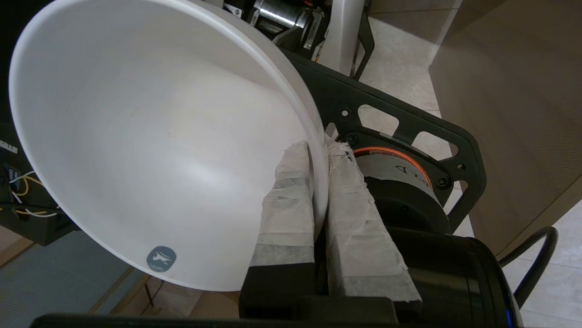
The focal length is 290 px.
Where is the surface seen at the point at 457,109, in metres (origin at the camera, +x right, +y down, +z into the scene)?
(0.324, -0.112, 0.576)

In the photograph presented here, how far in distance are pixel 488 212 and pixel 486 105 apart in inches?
7.59

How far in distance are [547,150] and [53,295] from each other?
73.16 inches

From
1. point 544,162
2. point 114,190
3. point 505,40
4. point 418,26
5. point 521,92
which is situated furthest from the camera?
point 418,26

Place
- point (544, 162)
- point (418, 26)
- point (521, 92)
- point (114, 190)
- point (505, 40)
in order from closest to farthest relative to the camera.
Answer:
point (114, 190) → point (544, 162) → point (521, 92) → point (505, 40) → point (418, 26)

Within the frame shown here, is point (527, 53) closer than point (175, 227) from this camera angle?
No

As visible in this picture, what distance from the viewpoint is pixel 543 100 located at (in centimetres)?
31.6

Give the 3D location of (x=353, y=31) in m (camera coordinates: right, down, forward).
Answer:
(0.164, -0.365, 0.795)

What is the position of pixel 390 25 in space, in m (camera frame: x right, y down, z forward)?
(0.326, -0.472, 0.978)

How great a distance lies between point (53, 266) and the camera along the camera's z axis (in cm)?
141.9

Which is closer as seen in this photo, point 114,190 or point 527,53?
point 114,190

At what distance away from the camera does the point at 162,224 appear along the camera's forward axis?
7.46 inches

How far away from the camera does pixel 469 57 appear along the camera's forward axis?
61.7 cm

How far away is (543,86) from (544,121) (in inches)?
1.97

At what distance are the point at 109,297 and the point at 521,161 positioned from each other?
6.123 feet

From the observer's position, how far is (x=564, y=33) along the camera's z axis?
0.322m

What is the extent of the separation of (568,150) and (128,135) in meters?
0.355

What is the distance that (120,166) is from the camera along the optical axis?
0.179 metres

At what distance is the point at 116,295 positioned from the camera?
5.148ft

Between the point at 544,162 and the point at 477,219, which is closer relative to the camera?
the point at 544,162

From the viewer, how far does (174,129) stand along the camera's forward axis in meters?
0.182

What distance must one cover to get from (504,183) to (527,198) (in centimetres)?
5.1

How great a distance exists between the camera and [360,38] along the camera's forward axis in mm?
829
